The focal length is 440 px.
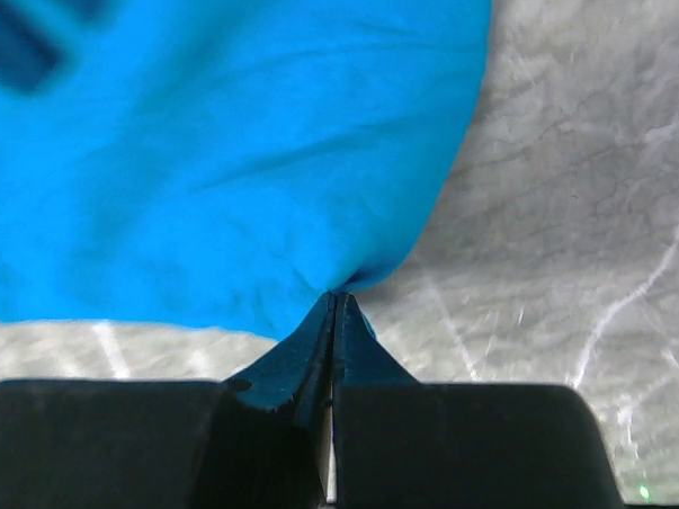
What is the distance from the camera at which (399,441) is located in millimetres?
31

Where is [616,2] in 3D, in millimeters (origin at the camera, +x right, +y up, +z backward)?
(64, 59, -99)

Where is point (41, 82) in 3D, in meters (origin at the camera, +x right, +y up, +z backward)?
(-0.097, 0.056, -0.144)

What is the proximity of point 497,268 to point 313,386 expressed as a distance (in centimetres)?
9.1

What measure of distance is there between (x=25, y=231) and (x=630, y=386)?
25.1 cm

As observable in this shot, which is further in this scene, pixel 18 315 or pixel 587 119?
pixel 18 315

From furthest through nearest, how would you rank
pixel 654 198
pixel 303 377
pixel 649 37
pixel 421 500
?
pixel 654 198, pixel 649 37, pixel 303 377, pixel 421 500

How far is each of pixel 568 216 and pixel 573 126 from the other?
1.09 inches

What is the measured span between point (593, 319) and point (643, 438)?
2.66 inches

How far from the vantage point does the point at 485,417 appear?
0.105 feet

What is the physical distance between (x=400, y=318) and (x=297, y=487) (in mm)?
108

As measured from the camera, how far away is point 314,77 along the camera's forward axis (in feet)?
0.413

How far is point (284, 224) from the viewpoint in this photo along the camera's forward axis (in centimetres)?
15.5

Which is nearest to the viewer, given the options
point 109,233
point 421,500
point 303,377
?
point 421,500

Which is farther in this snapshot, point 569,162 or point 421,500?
point 569,162

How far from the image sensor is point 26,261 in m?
0.200

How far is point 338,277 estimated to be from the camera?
0.523 ft

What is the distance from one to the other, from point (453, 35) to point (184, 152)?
94 mm

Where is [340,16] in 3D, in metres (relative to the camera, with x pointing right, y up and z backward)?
(0.000, 0.062, -0.114)

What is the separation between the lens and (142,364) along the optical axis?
231mm

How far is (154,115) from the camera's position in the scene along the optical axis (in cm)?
14.6

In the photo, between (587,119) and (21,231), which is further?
(21,231)

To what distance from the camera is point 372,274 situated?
0.521 feet
